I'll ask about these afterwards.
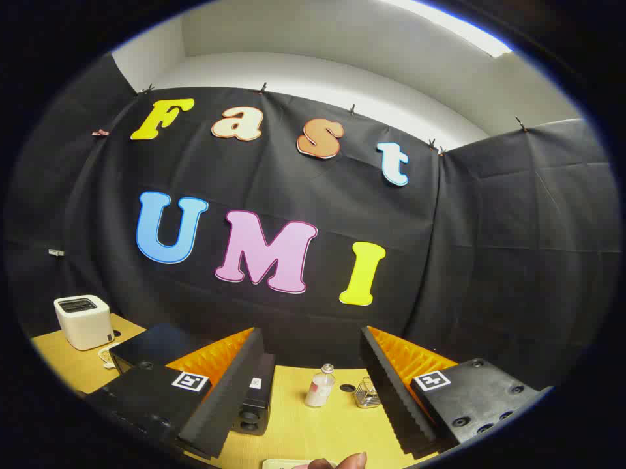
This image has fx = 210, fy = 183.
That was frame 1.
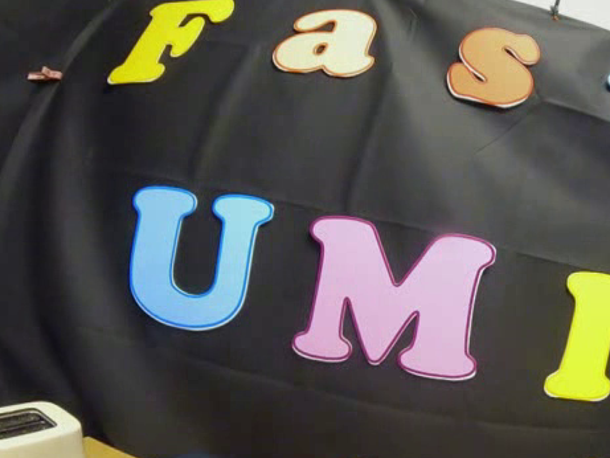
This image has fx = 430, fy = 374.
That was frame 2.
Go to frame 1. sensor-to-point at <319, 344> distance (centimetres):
79.3
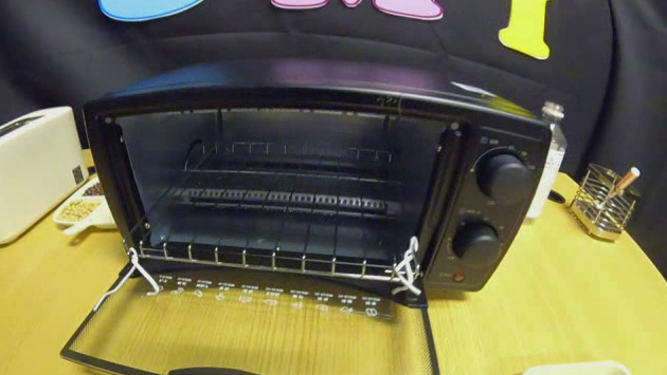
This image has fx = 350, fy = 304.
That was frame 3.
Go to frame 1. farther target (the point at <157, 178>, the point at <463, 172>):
point at <463, 172>
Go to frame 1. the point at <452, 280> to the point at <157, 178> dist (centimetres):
141.1
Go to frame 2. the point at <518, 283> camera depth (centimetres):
74.4
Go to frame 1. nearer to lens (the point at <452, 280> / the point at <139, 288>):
point at <139, 288>
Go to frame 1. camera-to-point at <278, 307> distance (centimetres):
77.9
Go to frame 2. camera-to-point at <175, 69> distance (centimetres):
100.4
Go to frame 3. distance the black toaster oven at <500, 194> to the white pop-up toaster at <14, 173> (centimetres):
55.1
